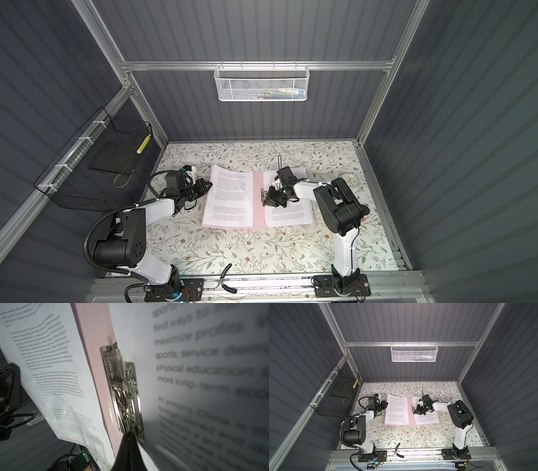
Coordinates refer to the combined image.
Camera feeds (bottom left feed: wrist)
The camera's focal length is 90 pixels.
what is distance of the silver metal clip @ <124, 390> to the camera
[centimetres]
8.0 cm
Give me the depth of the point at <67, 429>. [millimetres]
216 mm
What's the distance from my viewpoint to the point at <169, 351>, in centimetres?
4.4 cm
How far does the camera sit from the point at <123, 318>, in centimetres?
5.3 cm
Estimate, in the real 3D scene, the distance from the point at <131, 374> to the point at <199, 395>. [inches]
1.6 in
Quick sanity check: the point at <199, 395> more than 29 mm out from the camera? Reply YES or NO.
YES
